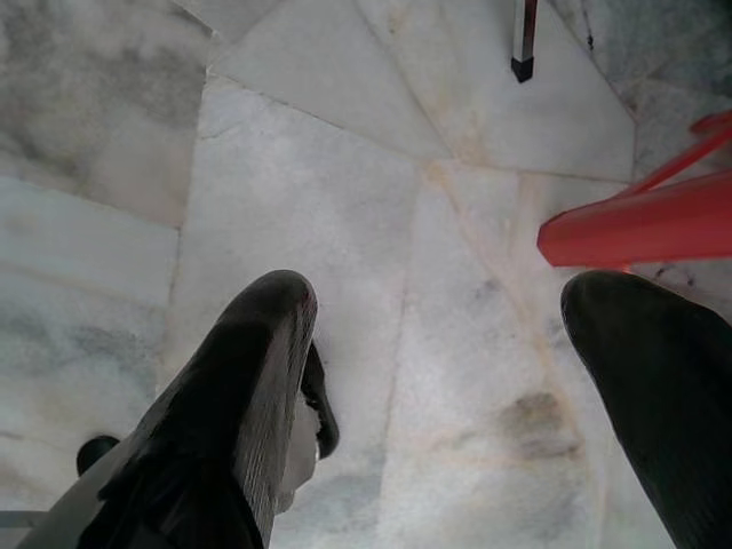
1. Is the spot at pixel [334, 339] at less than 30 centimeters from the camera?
no
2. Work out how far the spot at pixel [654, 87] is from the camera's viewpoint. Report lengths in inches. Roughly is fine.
27 inches
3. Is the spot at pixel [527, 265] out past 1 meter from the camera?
no
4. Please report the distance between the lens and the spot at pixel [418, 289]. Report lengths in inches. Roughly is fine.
25 inches
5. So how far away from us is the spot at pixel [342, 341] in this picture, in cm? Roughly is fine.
63 centimeters
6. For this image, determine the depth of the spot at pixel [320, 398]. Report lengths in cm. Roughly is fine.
61 centimeters
